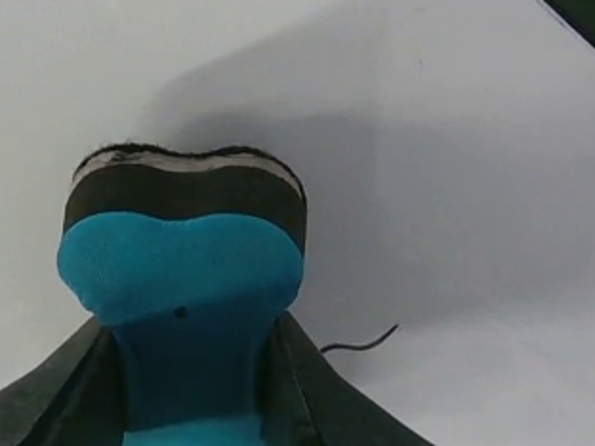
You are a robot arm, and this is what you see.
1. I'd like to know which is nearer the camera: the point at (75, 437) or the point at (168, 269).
the point at (75, 437)
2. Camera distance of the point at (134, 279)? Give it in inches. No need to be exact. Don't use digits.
four inches
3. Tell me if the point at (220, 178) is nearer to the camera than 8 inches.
yes
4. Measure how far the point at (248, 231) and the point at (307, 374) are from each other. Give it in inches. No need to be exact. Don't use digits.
one inch
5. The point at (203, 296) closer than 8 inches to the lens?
yes
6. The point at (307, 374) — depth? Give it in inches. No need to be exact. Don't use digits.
four inches
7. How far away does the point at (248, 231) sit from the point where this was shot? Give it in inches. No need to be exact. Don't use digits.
four inches
